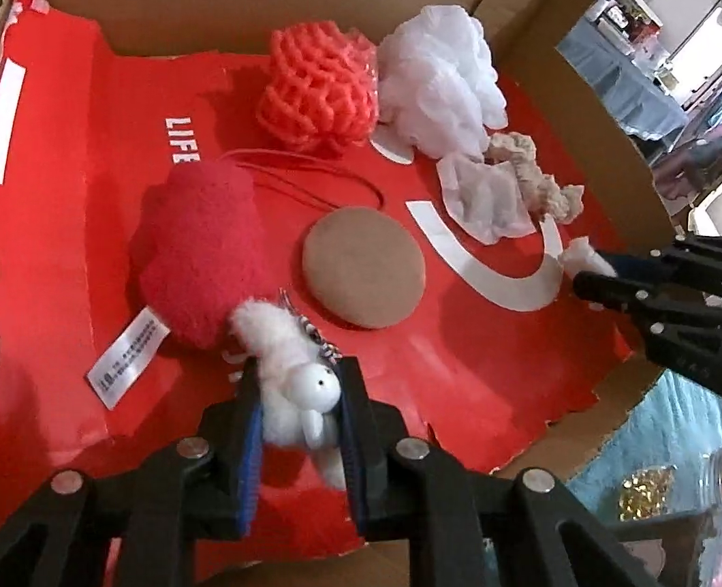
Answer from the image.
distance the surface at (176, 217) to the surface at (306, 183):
79 mm.
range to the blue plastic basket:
Blue plastic basket not found.
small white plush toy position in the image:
(301, 378)
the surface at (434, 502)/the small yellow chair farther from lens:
No small yellow chair in view.
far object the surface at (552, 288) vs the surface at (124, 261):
The surface at (552, 288).
